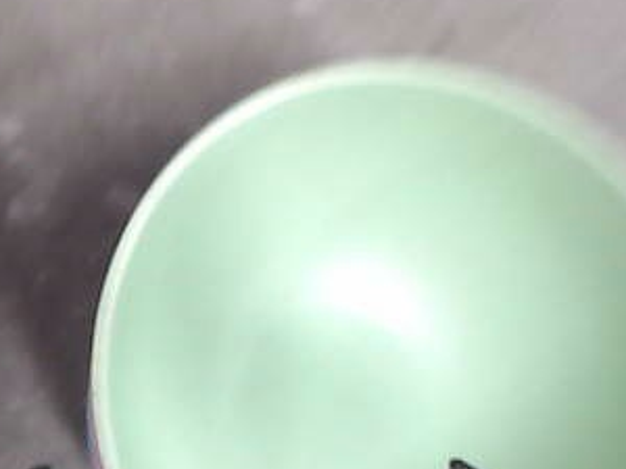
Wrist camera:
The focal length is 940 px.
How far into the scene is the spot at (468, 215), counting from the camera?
288 mm
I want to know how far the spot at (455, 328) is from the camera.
314 mm
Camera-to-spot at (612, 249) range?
269 mm
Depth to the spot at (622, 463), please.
269 mm
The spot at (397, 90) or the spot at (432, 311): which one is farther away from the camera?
the spot at (432, 311)
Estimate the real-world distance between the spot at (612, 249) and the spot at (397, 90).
75 mm
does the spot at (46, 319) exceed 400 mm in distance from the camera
nope
